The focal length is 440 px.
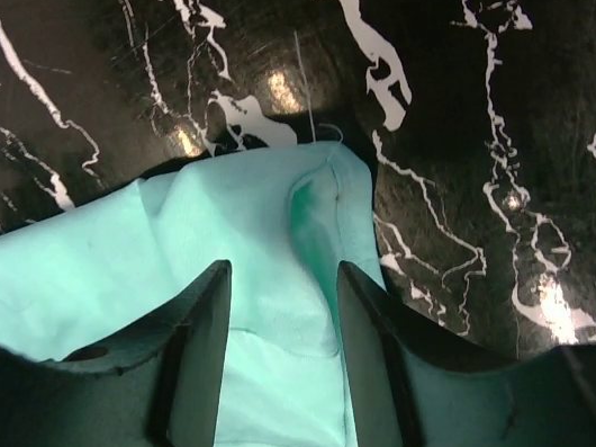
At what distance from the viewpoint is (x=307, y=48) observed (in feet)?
0.485

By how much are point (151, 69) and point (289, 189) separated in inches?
2.94

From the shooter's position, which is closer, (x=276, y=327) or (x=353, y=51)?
(x=353, y=51)

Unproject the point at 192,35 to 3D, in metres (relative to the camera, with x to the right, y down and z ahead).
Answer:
(-0.038, -0.068, 0.157)

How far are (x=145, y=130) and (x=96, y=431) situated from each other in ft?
0.507

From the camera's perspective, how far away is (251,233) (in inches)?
6.67

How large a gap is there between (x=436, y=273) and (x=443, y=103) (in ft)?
0.242

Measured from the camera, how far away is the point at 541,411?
1.51 inches

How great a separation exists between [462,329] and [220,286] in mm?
124

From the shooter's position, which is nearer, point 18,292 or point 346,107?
point 346,107

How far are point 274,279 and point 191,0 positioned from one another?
0.108 m

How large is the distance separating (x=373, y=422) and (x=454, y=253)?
0.334 feet

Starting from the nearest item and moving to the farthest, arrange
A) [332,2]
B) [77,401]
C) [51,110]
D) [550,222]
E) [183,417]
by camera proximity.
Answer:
1. [77,401]
2. [183,417]
3. [332,2]
4. [550,222]
5. [51,110]

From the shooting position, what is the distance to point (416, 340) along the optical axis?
3.27 inches

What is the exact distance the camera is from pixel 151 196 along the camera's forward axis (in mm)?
195

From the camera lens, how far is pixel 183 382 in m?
0.084

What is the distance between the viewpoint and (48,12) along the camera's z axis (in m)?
0.168

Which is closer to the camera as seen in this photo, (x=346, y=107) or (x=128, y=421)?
(x=128, y=421)

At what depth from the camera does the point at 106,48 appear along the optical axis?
17.0cm

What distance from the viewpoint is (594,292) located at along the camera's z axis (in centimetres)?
17.0

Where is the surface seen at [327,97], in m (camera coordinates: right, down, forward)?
(0.011, -0.045, 0.156)

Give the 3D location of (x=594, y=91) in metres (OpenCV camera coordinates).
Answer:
(0.088, -0.039, 0.131)

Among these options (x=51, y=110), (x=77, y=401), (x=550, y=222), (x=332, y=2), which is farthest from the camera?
(x=51, y=110)
